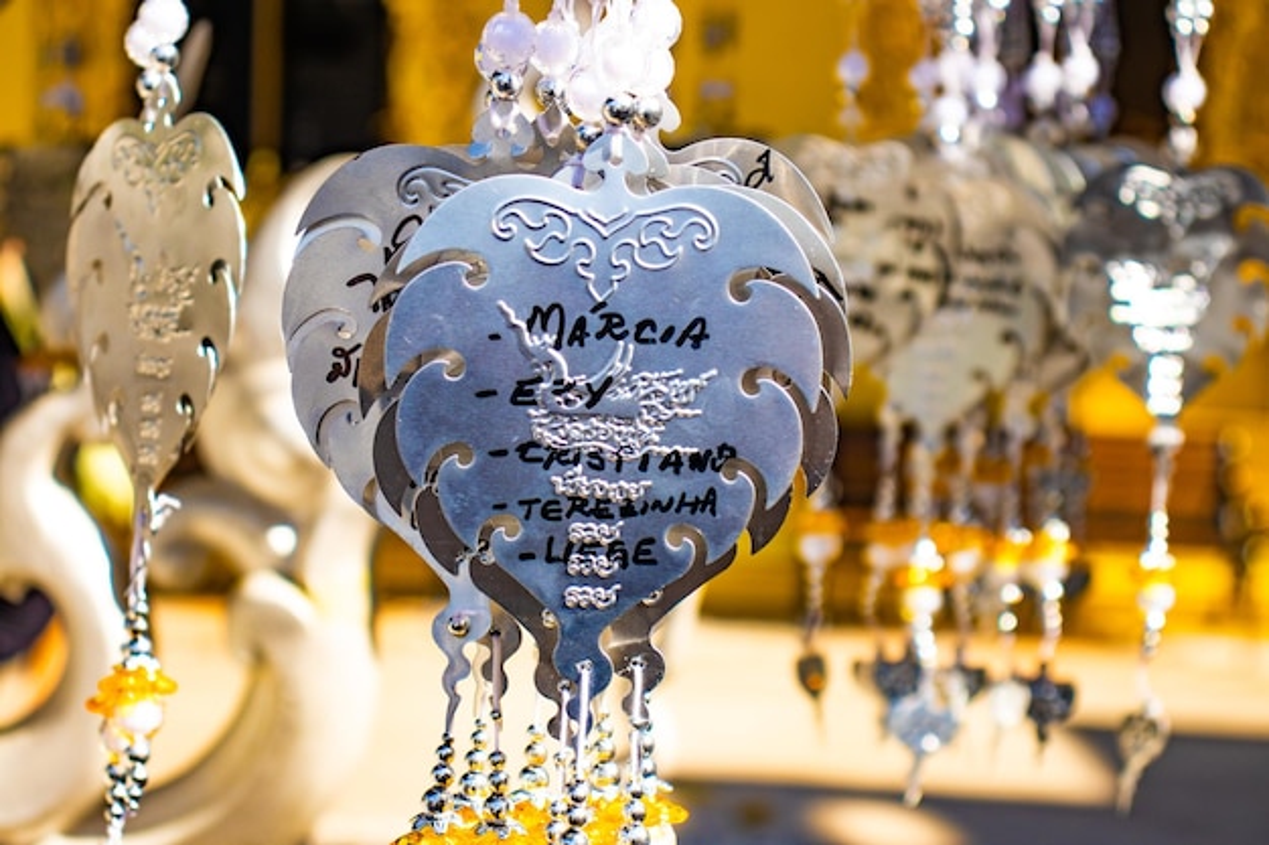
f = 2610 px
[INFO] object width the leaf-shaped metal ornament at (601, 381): 3 inches.
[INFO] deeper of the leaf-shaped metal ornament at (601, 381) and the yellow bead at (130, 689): The yellow bead.
